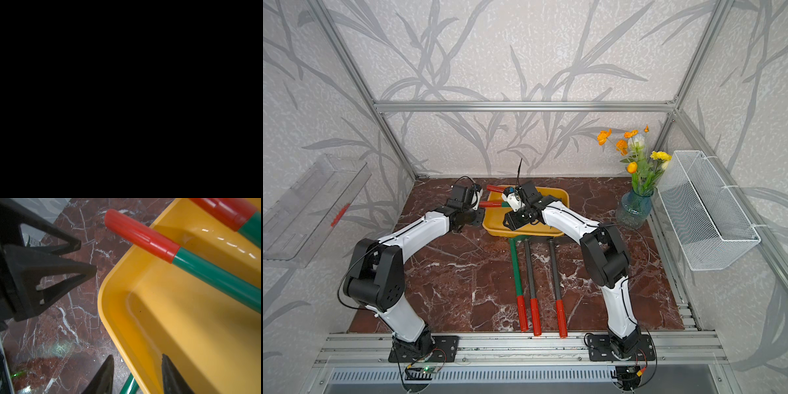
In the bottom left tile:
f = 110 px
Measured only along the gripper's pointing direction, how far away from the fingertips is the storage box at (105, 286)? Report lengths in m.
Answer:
0.101
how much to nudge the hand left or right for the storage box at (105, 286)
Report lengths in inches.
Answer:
2.0 left
